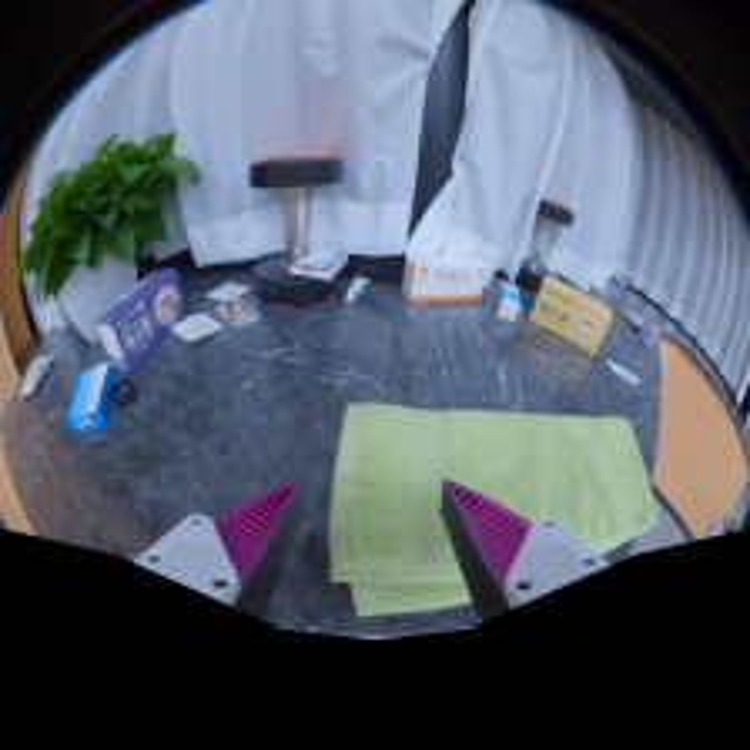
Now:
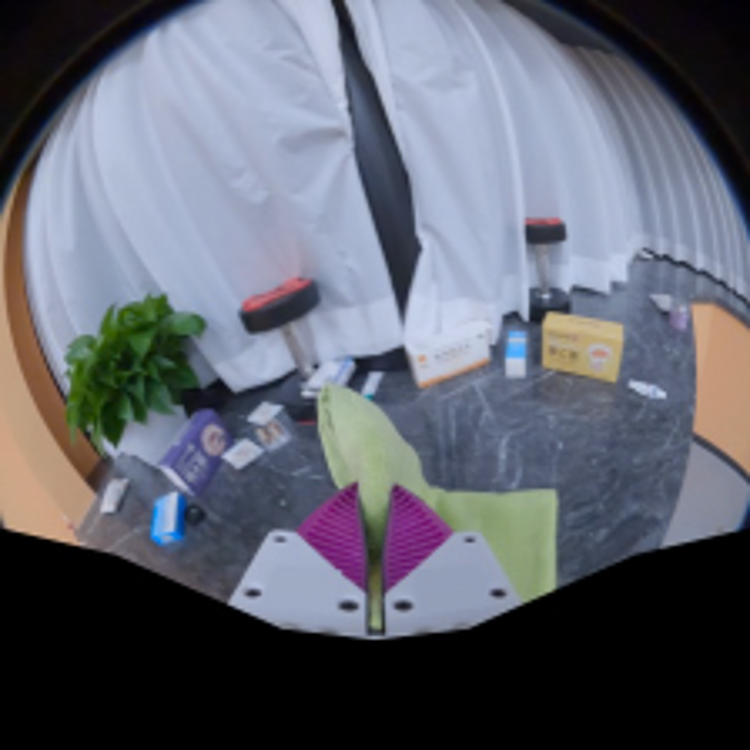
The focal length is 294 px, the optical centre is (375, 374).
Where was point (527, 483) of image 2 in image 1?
[529, 409]
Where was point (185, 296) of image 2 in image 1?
[192, 143]
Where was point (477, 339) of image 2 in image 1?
[476, 273]
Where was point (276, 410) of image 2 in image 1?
[242, 290]
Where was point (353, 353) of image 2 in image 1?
[348, 249]
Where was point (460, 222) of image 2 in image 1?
[496, 167]
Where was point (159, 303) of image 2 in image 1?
[163, 141]
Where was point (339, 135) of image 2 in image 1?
[423, 57]
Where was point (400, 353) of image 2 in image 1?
[398, 262]
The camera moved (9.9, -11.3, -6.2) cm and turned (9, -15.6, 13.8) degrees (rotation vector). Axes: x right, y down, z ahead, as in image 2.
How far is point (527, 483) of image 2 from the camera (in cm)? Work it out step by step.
In image 1: (529, 409)
Lens distortion: too large to triangulate
Depth by eye ≈ 33.9 cm
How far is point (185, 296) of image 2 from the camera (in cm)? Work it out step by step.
In image 1: (192, 143)
Lens distortion: too large to triangulate
Depth by eye ≈ 51.1 cm
